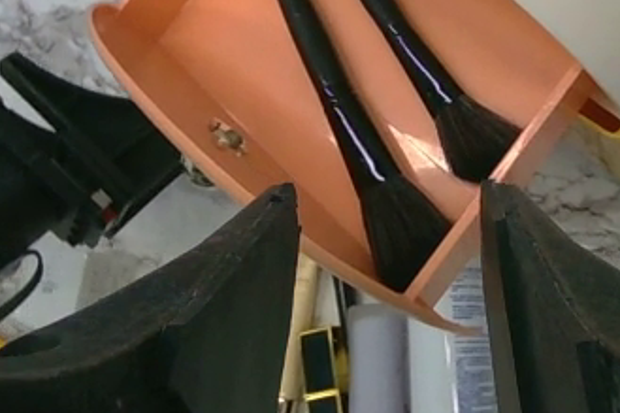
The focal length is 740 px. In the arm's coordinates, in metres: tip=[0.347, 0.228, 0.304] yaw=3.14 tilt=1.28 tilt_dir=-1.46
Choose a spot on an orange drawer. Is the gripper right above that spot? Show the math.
Orange drawer: pixel (217, 36)
Where the gripper would land: (611, 327)
Error right in the picture ≈ -0.134 m
Error up in the picture ≈ 0.117 m
Picture right, in the arm's axes = (cos(yaw), sin(yaw)) = (cos(3.14), sin(3.14)) = (-1.000, 0.002)
Picture up, in the arm's axes = (-sin(yaw), cos(yaw)) = (-0.002, -1.000)
Move = error right × picture right + error up × picture up = -0.134 × (-1.000, 0.002) + 0.117 × (-0.002, -1.000) = (0.134, -0.117) m
Goal = tip + move = (0.347, 0.228) + (0.134, -0.117) = (0.481, 0.111) m
Distance to move = √(0.134² + (-0.117)²) = 0.178 m
Lined up (within 0.02 m)? 0.178 ≥ 0.02, so no
